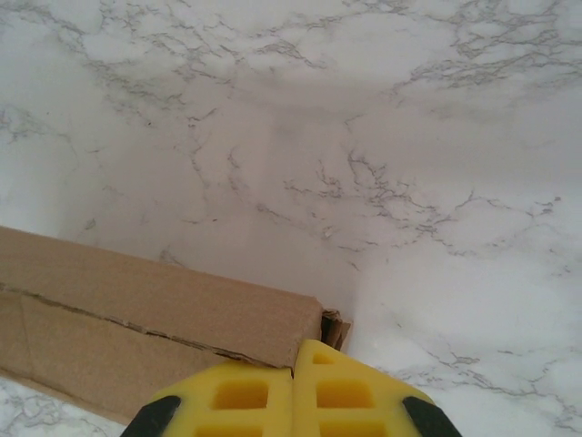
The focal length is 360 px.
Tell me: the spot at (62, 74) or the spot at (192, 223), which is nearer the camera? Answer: spot at (192, 223)
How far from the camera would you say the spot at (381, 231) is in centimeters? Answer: 27
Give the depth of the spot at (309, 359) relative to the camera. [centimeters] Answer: 8
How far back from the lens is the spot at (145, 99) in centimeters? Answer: 34
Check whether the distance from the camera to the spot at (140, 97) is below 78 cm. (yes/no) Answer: Yes
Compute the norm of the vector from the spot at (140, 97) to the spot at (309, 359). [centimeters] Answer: 33
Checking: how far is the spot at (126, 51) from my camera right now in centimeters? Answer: 35
